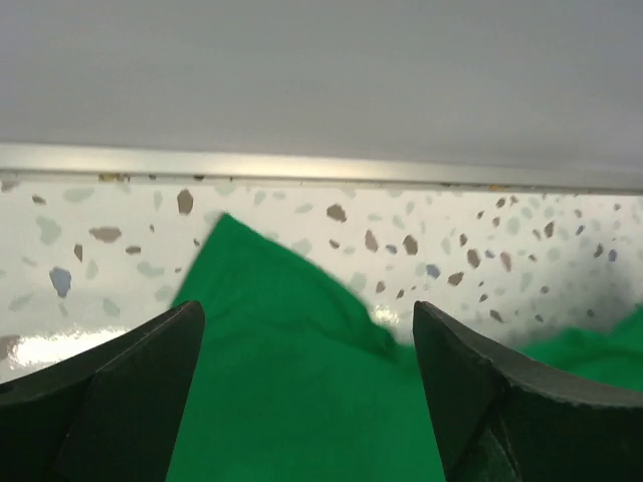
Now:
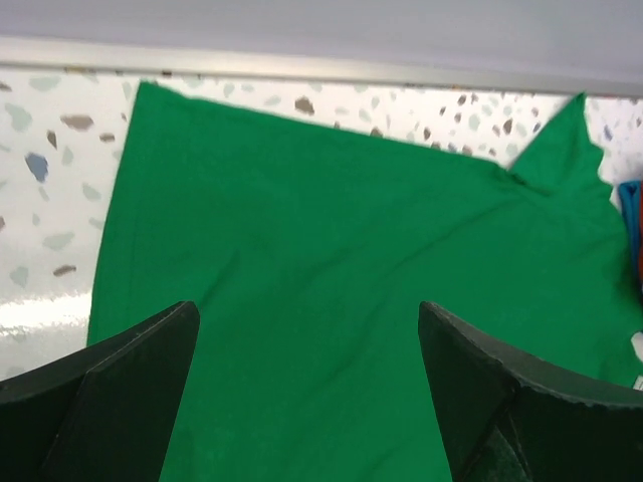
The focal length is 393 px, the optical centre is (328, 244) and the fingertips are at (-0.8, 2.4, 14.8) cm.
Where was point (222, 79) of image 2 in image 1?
[254, 184]
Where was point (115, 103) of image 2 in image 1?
[144, 214]
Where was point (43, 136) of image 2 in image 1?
[70, 249]
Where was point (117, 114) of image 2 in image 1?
[145, 226]
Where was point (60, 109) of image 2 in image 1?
[90, 221]
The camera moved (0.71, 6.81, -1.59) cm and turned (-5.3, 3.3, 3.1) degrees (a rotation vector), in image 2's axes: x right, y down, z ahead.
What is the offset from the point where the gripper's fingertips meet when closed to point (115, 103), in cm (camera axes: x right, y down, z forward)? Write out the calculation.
Same point in image 1: (144, 214)
Lens distortion: small
Without the rotation = (144, 214) rotated by (5.3, -3.3, -3.1) degrees = (111, 187)
Disparity in y = 187 - 103 = 84 px
Pixels from centre = 187 - 244 = -57 px
Depth = (focal length · move down - pixels from centre · move ahead) / disparity = (393 · 6.81 - (-57) · (-1.59)) / 84 = (2676.33 - 90.63) / 84 = 2585.7 / 84 = 30.8 cm
Right of the camera ≈ -16.9 cm
Down from the camera ≈ -11.2 cm
Offset = (right, down, depth) - fingertips = (-16.9, -11.2, 30.8) - (-0.8, 2.4, 14.8) = (-16.1, -13.6, 16.0) cm
Between the fingers? no
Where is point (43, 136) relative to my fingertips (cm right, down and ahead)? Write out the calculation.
Same point in image 1: (70, 249)
Lens distortion: small
Without the rotation = (70, 249) rotated by (5.3, -3.3, -3.1) degrees = (36, 227)
Disparity in y = 227 - 136 = 91 px
Pixels from centre = 227 - 244 = -17 px
Depth = (focal length · move down - pixels from centre · move ahead) / disparity = (393 · 6.81 - (-17) · (-1.59)) / 91 = (2676.33 - 27.03) / 91 = 2649.3 / 91 = 29.1 cm
Right of the camera ≈ -21.4 cm
Down from the camera ≈ -8.1 cm
Offset = (right, down, depth) - fingertips = (-21.4, -8.1, 29.1) - (-0.8, 2.4, 14.8) = (-20.6, -10.5, 14.3) cm
Between the fingers? no
